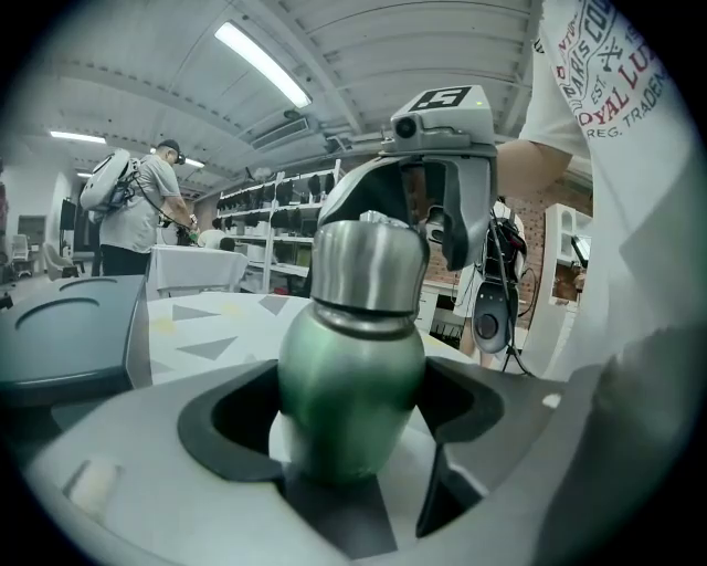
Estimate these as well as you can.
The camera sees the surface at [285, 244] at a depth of 2.578 m.
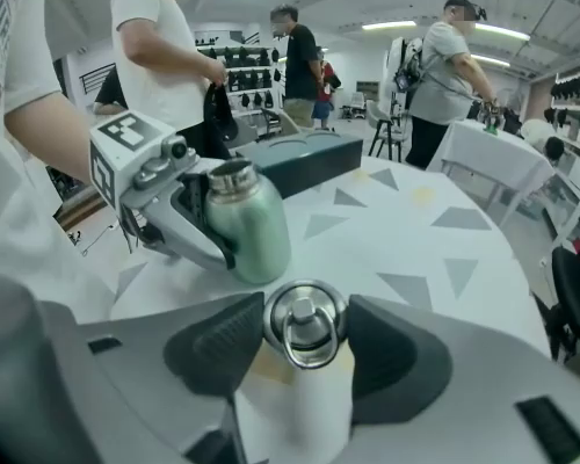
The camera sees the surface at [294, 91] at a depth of 1.300 m.
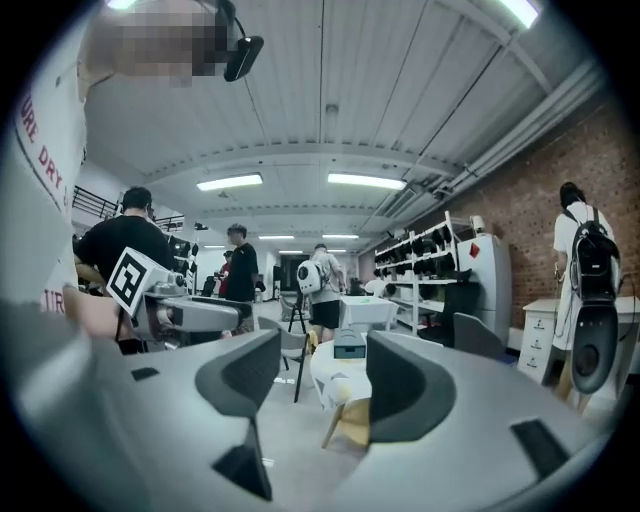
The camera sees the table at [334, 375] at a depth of 0.506 m.
